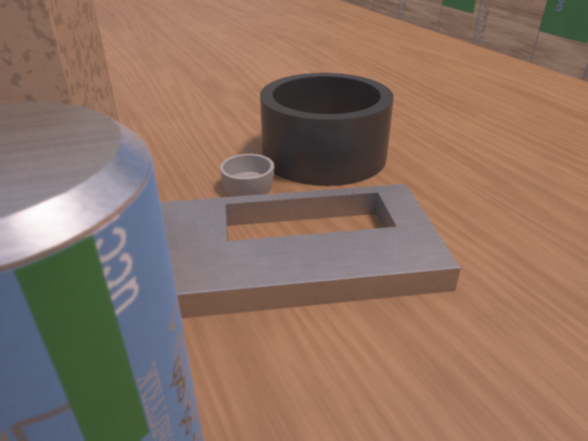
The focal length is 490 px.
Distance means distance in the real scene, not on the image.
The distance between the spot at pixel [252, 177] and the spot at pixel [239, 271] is 4 inches.
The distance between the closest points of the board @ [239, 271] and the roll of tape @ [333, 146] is 1 inch.
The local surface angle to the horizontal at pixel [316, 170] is 90°.
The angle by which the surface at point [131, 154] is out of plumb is 45°.
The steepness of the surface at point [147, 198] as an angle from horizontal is 90°.
